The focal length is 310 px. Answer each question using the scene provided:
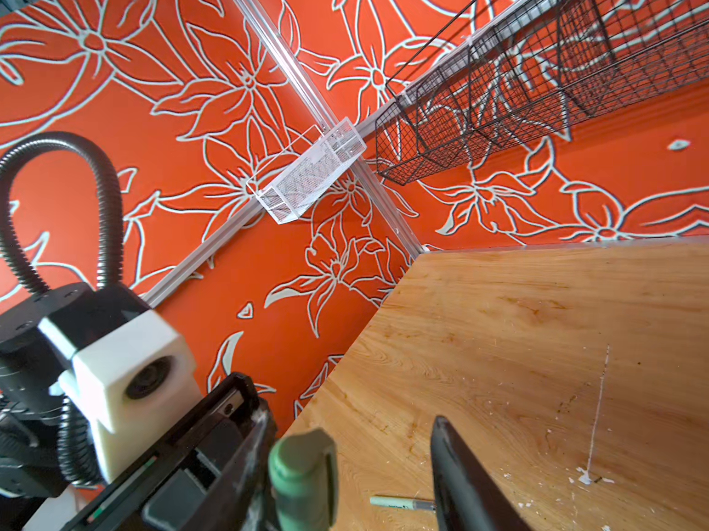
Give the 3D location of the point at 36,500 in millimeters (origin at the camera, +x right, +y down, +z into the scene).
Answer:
(-361, 250, 355)

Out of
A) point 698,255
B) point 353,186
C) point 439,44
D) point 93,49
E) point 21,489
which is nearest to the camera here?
point 21,489

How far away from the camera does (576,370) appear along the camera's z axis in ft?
1.411

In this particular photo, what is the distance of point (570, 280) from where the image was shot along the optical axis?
0.543 meters

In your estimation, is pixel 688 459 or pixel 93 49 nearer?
pixel 688 459

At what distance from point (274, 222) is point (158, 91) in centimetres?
36.1

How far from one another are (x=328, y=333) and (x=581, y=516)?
623 millimetres

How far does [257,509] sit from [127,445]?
0.101 m

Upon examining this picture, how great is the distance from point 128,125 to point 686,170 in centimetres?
97.3

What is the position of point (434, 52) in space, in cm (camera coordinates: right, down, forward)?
(14.1, -35.4, 53.6)

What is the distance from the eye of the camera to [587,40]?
0.389 m

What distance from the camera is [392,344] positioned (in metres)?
0.732

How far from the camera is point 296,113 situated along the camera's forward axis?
822 mm

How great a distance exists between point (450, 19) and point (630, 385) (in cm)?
54.9

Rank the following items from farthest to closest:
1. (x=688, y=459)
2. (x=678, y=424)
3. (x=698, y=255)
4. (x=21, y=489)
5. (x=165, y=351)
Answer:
(x=698, y=255), (x=678, y=424), (x=688, y=459), (x=21, y=489), (x=165, y=351)

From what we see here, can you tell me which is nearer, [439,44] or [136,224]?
[439,44]

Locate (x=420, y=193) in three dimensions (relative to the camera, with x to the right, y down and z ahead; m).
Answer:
(0.176, -0.183, 0.829)

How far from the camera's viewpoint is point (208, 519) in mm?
61

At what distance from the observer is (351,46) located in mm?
651

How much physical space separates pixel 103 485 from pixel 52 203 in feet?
2.149

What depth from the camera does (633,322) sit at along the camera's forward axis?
0.426m

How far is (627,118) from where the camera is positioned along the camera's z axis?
43.6cm

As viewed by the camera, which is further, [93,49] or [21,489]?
[93,49]
